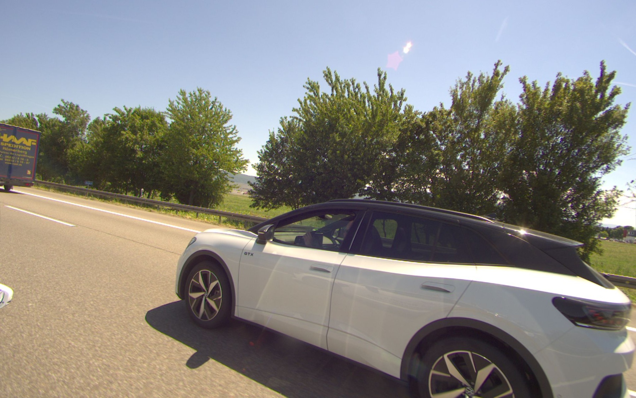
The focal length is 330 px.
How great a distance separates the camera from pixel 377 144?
1810 centimetres

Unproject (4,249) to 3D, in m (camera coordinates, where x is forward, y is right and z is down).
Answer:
(6.15, -5.93, 0.76)

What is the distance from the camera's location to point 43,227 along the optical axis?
9280 millimetres

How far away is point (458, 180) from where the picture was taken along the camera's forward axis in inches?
596

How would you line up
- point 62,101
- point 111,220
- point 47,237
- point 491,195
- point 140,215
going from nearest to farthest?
point 47,237 → point 111,220 → point 491,195 → point 140,215 → point 62,101

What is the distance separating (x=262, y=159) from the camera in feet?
73.1

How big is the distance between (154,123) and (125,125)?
2991 mm

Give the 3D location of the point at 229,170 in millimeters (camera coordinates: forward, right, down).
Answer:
(26677, -7384, -2925)

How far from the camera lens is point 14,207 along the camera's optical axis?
13.4 metres

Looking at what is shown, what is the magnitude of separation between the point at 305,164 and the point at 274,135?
3107mm

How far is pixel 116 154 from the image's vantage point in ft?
104

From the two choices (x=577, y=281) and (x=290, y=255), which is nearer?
(x=577, y=281)

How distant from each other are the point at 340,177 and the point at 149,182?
2053 centimetres

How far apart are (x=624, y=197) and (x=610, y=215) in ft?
2.83

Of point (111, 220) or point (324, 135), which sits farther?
point (324, 135)

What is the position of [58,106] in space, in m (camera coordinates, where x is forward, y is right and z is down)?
(39.47, -31.56, -11.81)

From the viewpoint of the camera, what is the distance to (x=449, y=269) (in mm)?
2595

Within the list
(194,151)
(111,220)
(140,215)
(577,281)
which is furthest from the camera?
(194,151)

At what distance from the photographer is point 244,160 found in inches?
1162

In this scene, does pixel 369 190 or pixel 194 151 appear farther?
pixel 194 151

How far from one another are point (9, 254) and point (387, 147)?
15.6 metres

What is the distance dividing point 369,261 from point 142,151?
34.9 metres

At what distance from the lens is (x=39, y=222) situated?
10307 mm
